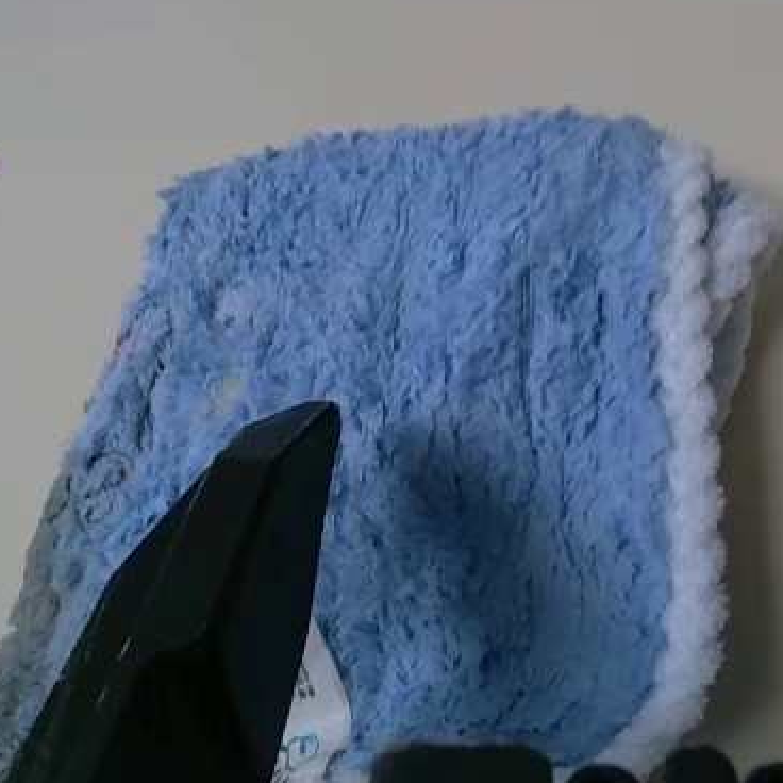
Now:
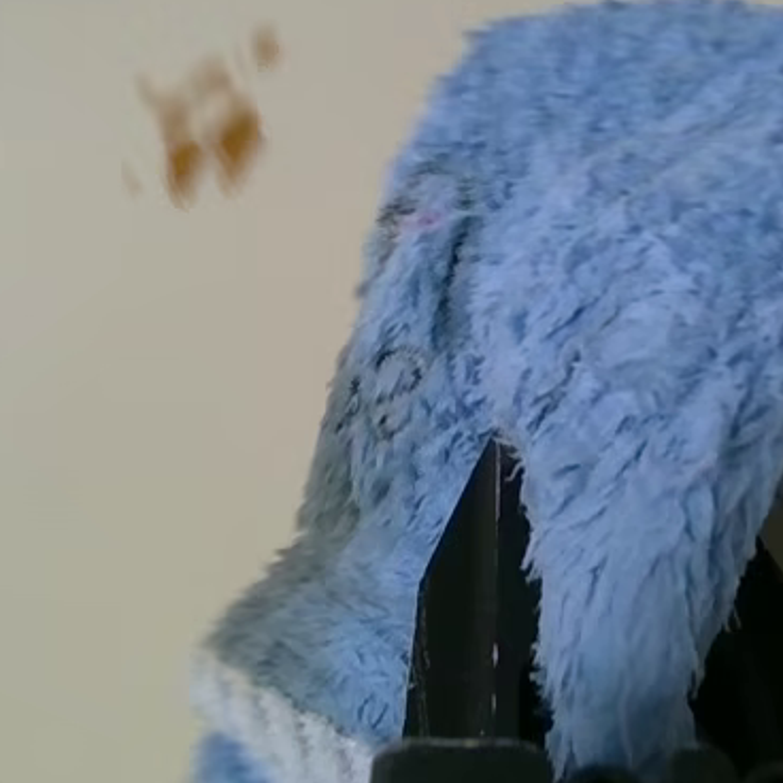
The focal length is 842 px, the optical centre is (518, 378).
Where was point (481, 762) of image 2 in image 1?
on the gripper
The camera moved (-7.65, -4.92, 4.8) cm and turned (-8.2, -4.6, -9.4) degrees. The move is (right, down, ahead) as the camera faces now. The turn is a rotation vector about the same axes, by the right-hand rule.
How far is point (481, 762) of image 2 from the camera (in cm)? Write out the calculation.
In image 1: it moves with the camera, so can't triangulate
Depth by eye ≈ 6.0 cm
